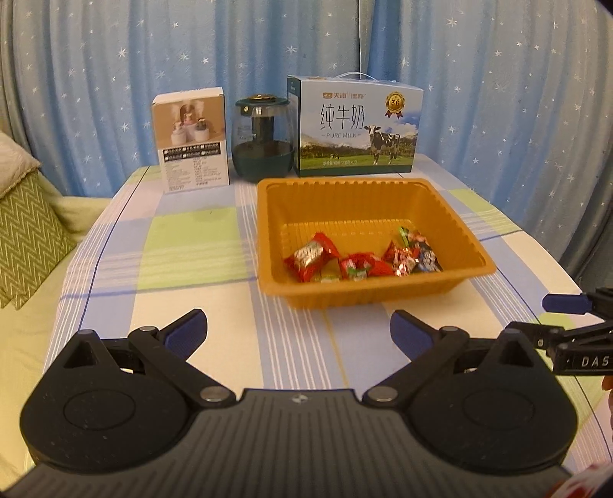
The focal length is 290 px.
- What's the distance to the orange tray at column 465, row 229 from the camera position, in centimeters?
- Roughly 33.4 cm
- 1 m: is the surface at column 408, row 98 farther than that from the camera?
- No
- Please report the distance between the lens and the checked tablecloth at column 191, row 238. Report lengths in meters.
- Roughly 0.408 m
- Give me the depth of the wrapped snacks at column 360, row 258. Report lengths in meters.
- Roughly 0.345 m
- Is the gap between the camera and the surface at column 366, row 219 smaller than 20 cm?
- No
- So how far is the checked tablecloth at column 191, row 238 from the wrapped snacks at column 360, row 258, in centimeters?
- Roughly 24.6 cm
